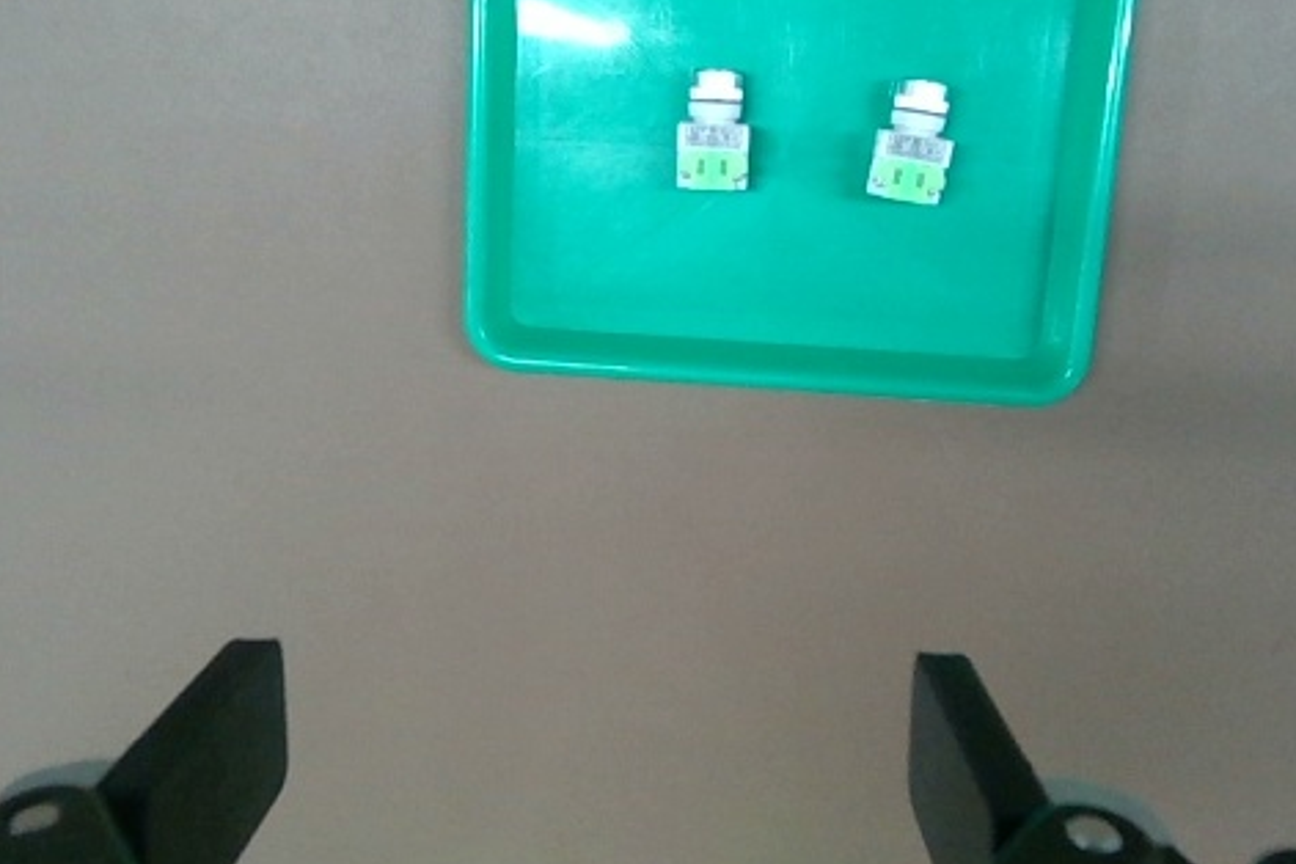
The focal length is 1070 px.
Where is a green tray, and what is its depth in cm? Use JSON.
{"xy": [807, 284], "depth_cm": 59.3}
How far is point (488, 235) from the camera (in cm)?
58.8
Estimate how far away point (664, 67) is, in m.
0.57
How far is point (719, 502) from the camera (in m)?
0.62
